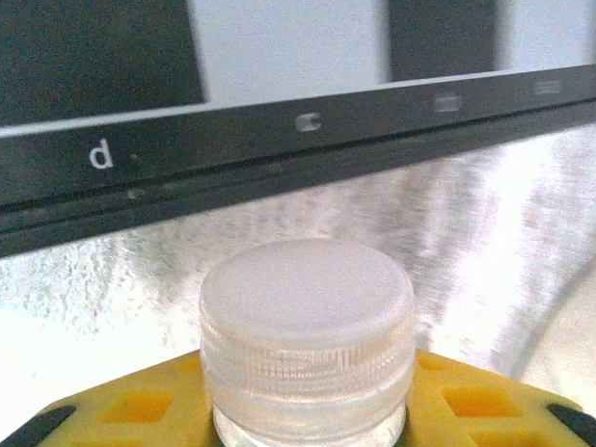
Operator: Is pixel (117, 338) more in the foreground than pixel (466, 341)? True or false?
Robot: true
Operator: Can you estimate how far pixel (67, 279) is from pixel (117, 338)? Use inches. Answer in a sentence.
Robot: I'd say 0.9 inches.
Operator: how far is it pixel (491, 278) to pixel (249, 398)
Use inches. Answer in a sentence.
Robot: I get 6.2 inches.
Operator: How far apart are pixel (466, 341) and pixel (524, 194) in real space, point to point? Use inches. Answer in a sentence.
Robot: They're about 3.0 inches apart.
